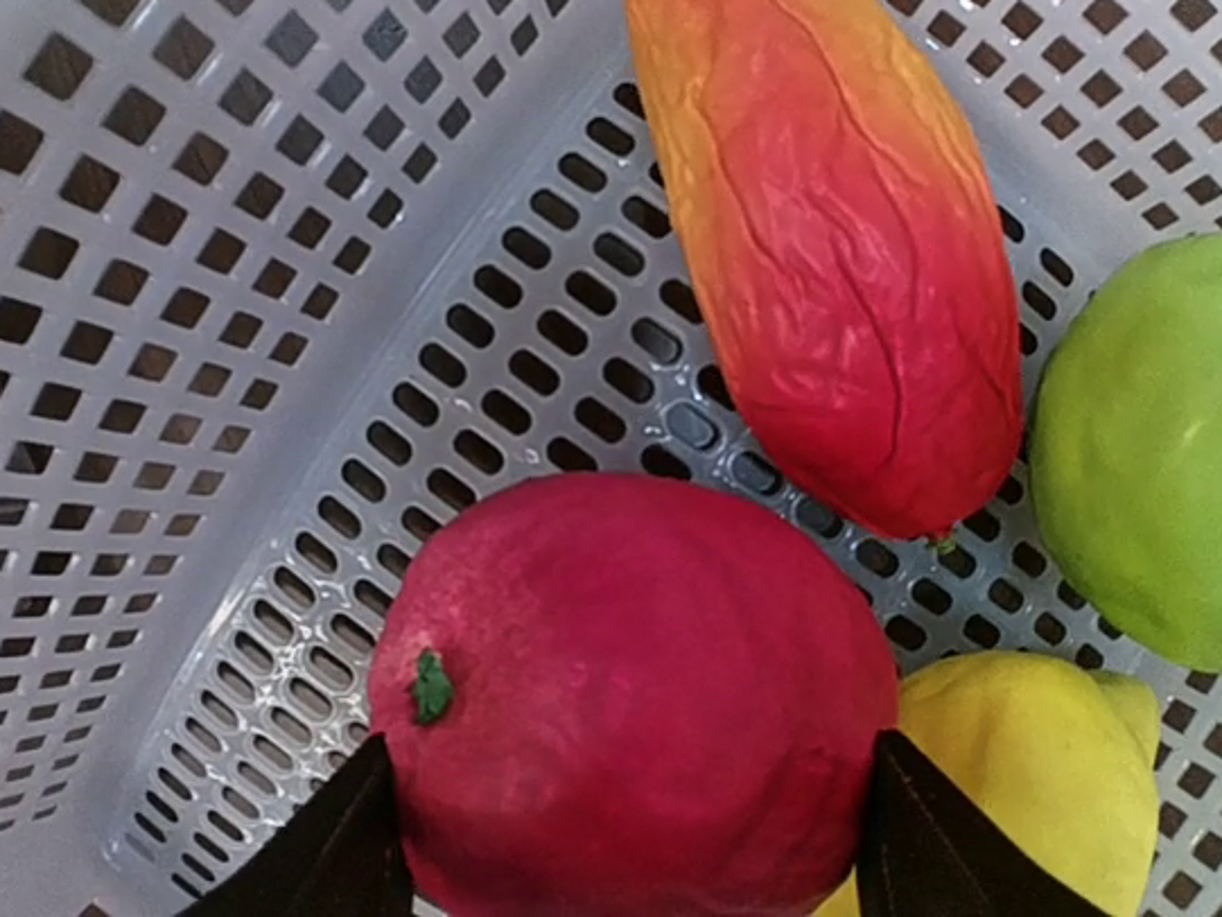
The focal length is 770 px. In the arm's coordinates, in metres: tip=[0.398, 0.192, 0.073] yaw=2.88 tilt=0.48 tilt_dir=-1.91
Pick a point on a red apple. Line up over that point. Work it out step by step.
Red apple: at (635, 680)
Going straight down, the gripper lands at: (635, 780)
Offset right in the picture ≈ -0.001 m
Offset up in the picture ≈ 0.022 m
Picture right, in the arm's axes = (cos(yaw), sin(yaw)) = (cos(2.88), sin(2.88)) = (-0.966, 0.259)
Picture up, in the arm's axes = (-sin(yaw), cos(yaw)) = (-0.259, -0.966)
Move = offset right × picture right + offset up × picture up = -0.001 × (-0.966, 0.259) + 0.022 × (-0.259, -0.966) = (-0.005, -0.022) m
Goal = tip + move = (0.398, 0.192) + (-0.005, -0.022) = (0.393, 0.170) m
Length of the move = √((-0.005)² + (-0.022)²) = 0.023 m
Lined up already (within 0.02 m)? 0.023 ≥ 0.02, so no
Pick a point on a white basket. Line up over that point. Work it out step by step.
White basket: at (116, 285)
Going straight down, the gripper lands at: (635, 780)
Offset right in the picture ≈ -0.069 m
Offset up in the picture ≈ 0.068 m
Picture right, in the arm's axes = (cos(yaw), sin(yaw)) = (cos(2.88), sin(2.88)) = (-0.966, 0.259)
Picture up, in the arm's axes = (-sin(yaw), cos(yaw)) = (-0.259, -0.966)
Move = offset right × picture right + offset up × picture up = -0.069 × (-0.966, 0.259) + 0.068 × (-0.259, -0.966) = (0.049, -0.084) m
Goal = tip + move = (0.398, 0.192) + (0.049, -0.084) = (0.447, 0.108) m
Length of the move = √(0.049² + (-0.084)²) = 0.097 m
Lined up already (within 0.02 m)? 0.097 ≥ 0.02, so no
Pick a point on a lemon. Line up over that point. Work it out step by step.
Lemon: at (1019, 782)
Going straight down, the gripper lands at: (635, 780)
Offset right in the picture ≈ 0.057 m
Offset up in the picture ≈ -0.007 m
Picture right, in the arm's axes = (cos(yaw), sin(yaw)) = (cos(2.88), sin(2.88)) = (-0.966, 0.259)
Picture up, in the arm's axes = (-sin(yaw), cos(yaw)) = (-0.259, -0.966)
Move = offset right × picture right + offset up × picture up = 0.057 × (-0.966, 0.259) + (-0.007) × (-0.259, -0.966) = (-0.053, 0.022) m
Goal = tip + move = (0.398, 0.192) + (-0.053, 0.022) = (0.345, 0.214) m
Length of the move = √((-0.053)² + 0.022²) = 0.057 m
Lined up already (within 0.02 m)? 0.057 ≥ 0.02, so no
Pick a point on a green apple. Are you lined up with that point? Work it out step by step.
Green apple: at (1189, 443)
Going straight down, the gripper lands at: (635, 780)
Offset right in the picture ≈ 0.079 m
Offset up in the picture ≈ 0.043 m
Picture right, in the arm's axes = (cos(yaw), sin(yaw)) = (cos(2.88), sin(2.88)) = (-0.966, 0.259)
Picture up, in the arm's axes = (-sin(yaw), cos(yaw)) = (-0.259, -0.966)
Move = offset right × picture right + offset up × picture up = 0.079 × (-0.966, 0.259) + 0.043 × (-0.259, -0.966) = (-0.087, -0.021) m
Goal = tip + move = (0.398, 0.192) + (-0.087, -0.021) = (0.311, 0.171) m
Length of the move = √((-0.087)² + (-0.021)²) = 0.089 m
Lined up (within 0.02 m)? 0.089 ≥ 0.02, so no
